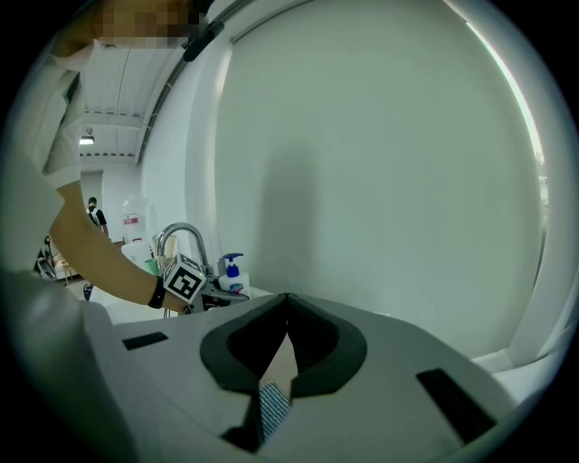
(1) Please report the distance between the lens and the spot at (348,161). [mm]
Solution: It's 336 mm away.
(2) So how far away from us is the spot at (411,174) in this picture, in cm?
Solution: That's 26.2 cm.
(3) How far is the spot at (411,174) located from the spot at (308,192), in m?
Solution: It comes to 0.289 m.
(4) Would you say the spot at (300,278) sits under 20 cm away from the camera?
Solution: no
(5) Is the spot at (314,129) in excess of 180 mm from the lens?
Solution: yes
